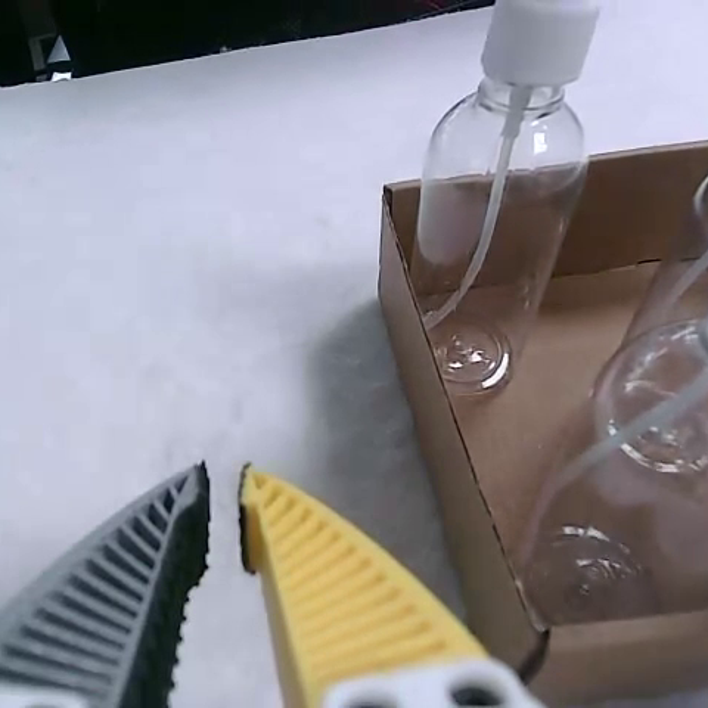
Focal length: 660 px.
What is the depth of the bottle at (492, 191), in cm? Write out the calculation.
Actual size ≈ 4.0 cm
Opposite edges: (422, 177), (572, 207)
Size in pixels = √((572 - 422)² + (207 - 177)²) = 153 px
Depth = focal length · actual size / size in pixels = 660 · 4.0 / 153 = 17.3 cm
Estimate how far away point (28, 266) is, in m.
0.298
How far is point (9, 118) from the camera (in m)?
0.378
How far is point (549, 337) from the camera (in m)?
0.236
